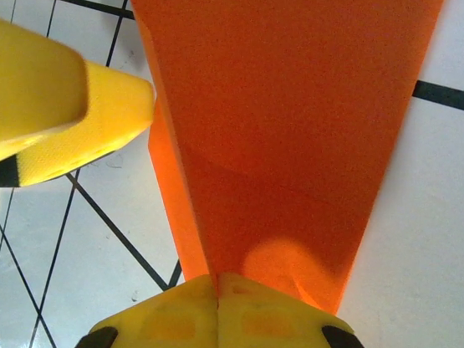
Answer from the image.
- Quick one: fingertip distance to the paper at pixel (293, 115)? Report lengths in centimetres. Round it.
- Around 6 cm
